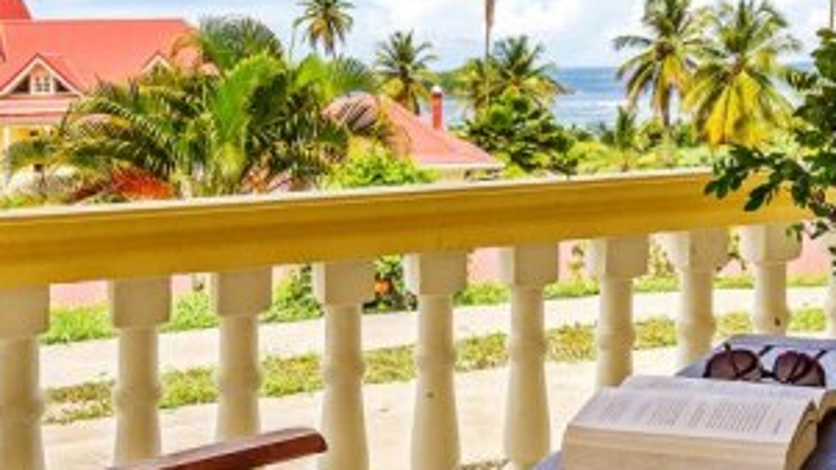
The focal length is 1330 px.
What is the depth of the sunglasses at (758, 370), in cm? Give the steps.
Edges: (706, 360), (826, 370)
Physical span ≈ 15.3 cm
Span in the image = √((826 − 706)² + (370 − 360)²) = 120 px
Distance from the camera = focal length × physical span / span in the image = 1330 × 15.3 / 120 = 169.6 cm
